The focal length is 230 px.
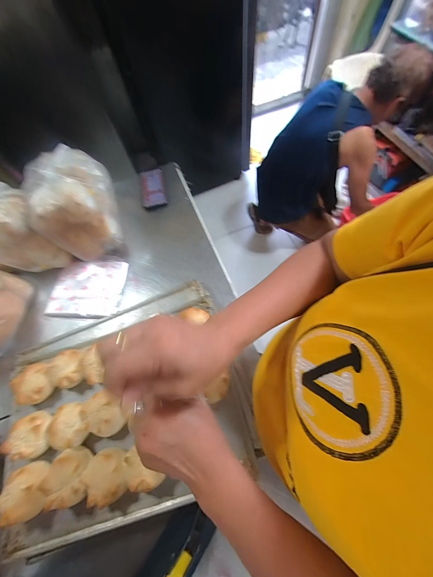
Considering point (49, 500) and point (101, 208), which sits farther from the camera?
point (101, 208)

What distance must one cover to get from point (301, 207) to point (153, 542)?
4.176ft

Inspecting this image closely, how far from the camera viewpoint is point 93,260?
0.641 meters

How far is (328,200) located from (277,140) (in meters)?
0.419

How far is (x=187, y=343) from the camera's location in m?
0.191

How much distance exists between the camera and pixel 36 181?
53.9 centimetres

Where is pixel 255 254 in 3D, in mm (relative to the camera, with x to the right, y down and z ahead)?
(241, -208, 1430)

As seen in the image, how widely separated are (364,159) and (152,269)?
3.112 ft

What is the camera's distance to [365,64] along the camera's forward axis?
1.571m

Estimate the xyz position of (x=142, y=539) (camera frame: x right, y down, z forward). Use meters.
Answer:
(-0.132, 0.446, 0.414)

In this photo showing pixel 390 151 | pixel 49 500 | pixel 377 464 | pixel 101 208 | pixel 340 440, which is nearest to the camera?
pixel 377 464

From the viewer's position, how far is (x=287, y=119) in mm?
2242

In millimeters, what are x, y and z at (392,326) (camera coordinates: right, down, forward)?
(124, 27, 165)

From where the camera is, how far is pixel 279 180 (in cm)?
106.8

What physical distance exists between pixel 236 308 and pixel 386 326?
140 mm

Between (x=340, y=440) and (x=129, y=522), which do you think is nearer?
(x=340, y=440)

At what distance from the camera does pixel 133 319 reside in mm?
552

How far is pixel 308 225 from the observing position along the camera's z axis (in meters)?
1.264

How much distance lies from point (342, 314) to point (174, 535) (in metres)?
0.514

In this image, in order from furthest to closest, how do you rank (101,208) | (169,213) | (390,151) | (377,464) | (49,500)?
(390,151) → (169,213) → (101,208) → (49,500) → (377,464)

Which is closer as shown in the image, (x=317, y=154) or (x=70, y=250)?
(x=70, y=250)

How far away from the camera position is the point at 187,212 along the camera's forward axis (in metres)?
0.701

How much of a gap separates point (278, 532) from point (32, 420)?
0.460 m
